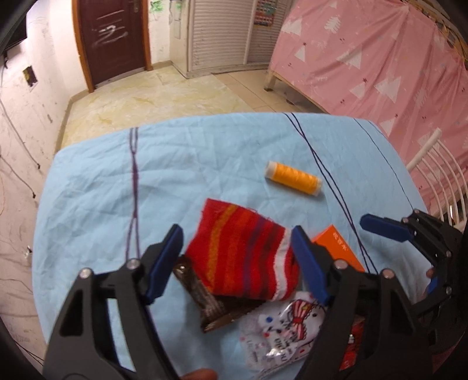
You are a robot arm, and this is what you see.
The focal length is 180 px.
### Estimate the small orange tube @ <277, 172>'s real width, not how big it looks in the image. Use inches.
0.7 in.

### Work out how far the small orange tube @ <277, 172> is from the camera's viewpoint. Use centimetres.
16.3 cm.

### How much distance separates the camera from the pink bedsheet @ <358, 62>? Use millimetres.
874 mm.

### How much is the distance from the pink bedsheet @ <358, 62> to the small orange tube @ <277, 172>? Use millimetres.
1438 mm.

